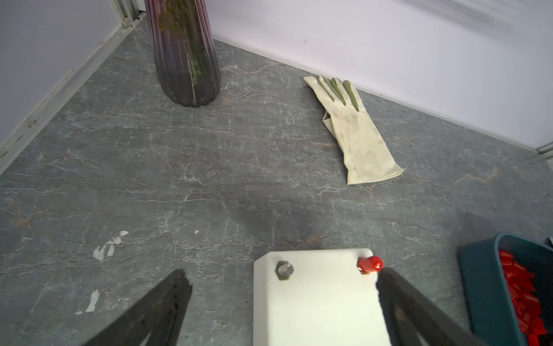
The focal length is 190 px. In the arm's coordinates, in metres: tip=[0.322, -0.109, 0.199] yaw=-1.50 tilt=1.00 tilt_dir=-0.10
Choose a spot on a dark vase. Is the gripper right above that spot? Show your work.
Dark vase: at (187, 65)
Where the gripper would land: (242, 284)
Error right in the picture ≈ -0.117 m
Error up in the picture ≈ 0.276 m
Picture right, in the arm's axes = (cos(yaw), sin(yaw)) = (cos(-1.50), sin(-1.50)) = (0.071, -0.997)
Picture up, in the arm's axes = (-sin(yaw), cos(yaw)) = (0.997, 0.071)
Move = error right * picture right + error up * picture up = -0.117 * (0.071, -0.997) + 0.276 * (0.997, 0.071) = (0.267, 0.136) m
New position = tip + move = (0.322, -0.109) + (0.267, 0.136) = (0.589, 0.027) m
Distance to move = sqrt(0.267^2 + 0.136^2) = 0.300 m
Lined up (within 0.02 m)? 0.300 >= 0.02, so no
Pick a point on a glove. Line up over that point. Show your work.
Glove: at (369, 162)
Where the gripper would land: (242, 284)
Error right in the picture ≈ 0.228 m
Error up in the picture ≈ 0.196 m
Picture right, in the arm's axes = (cos(yaw), sin(yaw)) = (cos(-1.50), sin(-1.50)) = (0.071, -0.997)
Picture up, in the arm's axes = (-sin(yaw), cos(yaw)) = (0.997, 0.071)
Move = error right * picture right + error up * picture up = 0.228 * (0.071, -0.997) + 0.196 * (0.997, 0.071) = (0.212, -0.213) m
New position = tip + move = (0.322, -0.109) + (0.212, -0.213) = (0.534, -0.322) m
Distance to move = sqrt(0.212^2 + (-0.213)^2) = 0.301 m
Lined up before the move (within 0.02 m)? 0.301 >= 0.02, so no
